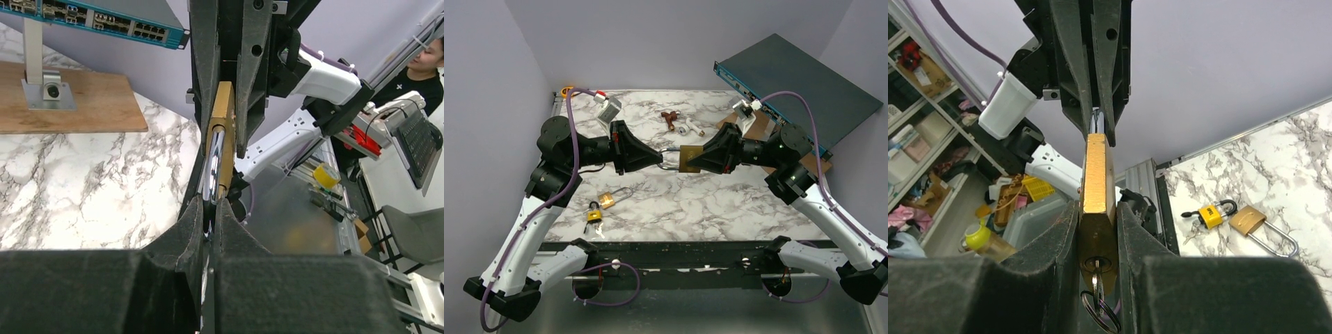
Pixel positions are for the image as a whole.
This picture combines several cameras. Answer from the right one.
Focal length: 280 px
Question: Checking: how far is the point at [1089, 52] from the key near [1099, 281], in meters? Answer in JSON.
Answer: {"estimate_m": 0.161}

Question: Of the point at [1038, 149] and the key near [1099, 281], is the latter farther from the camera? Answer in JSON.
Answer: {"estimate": false}

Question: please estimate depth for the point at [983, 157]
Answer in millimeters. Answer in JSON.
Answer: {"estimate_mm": 2654}

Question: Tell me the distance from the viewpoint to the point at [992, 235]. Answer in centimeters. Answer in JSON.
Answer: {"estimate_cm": 78.2}

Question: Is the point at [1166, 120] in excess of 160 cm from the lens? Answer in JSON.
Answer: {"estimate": false}

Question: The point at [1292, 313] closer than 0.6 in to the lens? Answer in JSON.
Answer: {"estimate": false}

